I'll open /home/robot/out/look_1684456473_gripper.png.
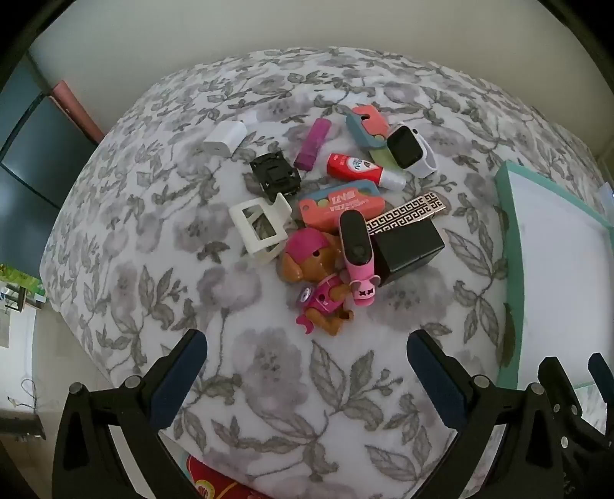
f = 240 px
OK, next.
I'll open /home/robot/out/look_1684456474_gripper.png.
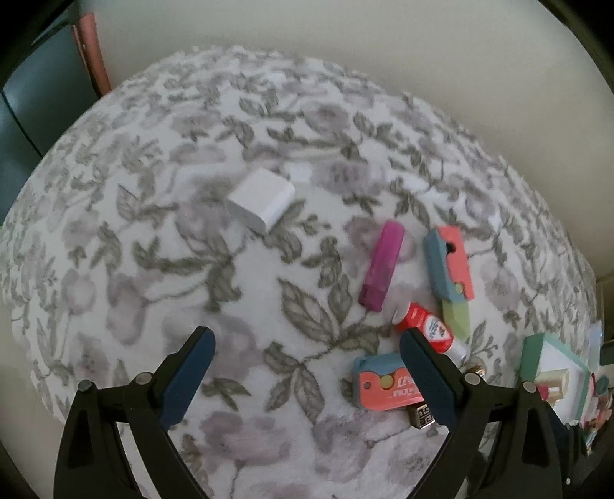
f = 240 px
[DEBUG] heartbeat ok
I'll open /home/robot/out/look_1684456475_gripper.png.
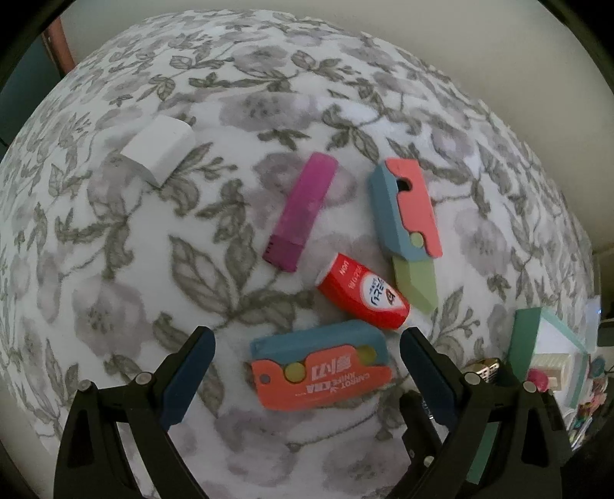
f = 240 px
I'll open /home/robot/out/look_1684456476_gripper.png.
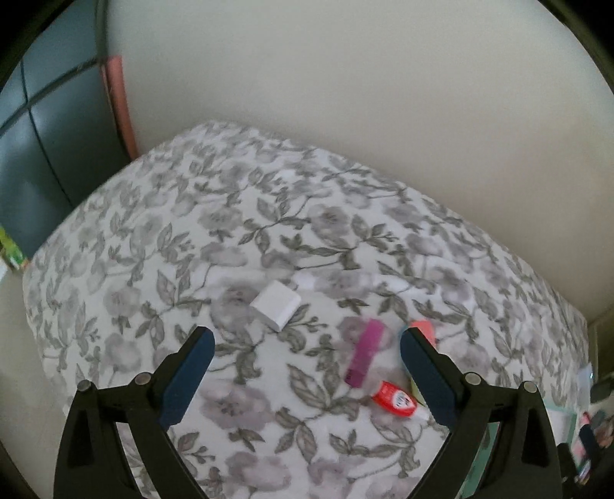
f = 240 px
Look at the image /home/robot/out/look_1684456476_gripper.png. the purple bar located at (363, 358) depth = 233 mm.
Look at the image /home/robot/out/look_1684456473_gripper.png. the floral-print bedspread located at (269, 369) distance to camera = 172 mm.
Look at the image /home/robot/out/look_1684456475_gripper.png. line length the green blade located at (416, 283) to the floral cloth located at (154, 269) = 159 mm.
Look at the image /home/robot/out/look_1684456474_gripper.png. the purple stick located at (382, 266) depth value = 179 mm.
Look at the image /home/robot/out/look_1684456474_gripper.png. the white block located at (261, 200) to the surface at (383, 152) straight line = 160 mm.
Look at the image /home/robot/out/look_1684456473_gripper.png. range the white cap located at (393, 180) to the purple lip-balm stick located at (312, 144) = 96 mm.
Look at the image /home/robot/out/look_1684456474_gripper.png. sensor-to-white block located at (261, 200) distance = 169 mm.
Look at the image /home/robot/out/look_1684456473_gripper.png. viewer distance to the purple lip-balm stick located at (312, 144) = 229 mm.
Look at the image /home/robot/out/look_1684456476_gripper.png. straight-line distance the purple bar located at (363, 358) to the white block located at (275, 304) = 111 mm.
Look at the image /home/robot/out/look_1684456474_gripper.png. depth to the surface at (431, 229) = 190 mm.
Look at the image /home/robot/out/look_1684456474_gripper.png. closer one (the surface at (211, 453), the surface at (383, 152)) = The surface at (211, 453).
